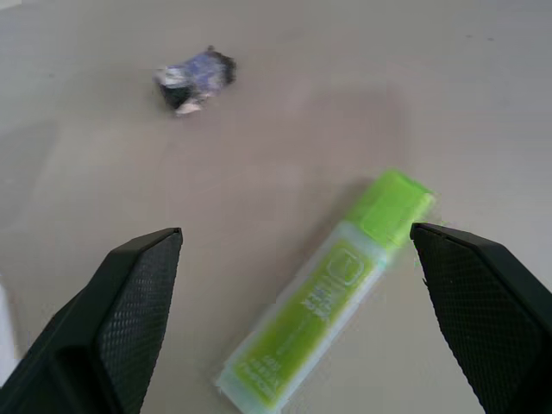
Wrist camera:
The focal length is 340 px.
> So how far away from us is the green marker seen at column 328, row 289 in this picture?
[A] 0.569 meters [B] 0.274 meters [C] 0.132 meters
C
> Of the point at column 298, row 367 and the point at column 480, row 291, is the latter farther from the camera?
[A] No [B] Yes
A
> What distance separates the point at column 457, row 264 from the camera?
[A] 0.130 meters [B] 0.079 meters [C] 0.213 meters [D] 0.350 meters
B
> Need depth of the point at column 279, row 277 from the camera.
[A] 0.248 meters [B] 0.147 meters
B
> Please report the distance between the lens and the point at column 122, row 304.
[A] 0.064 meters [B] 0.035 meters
A
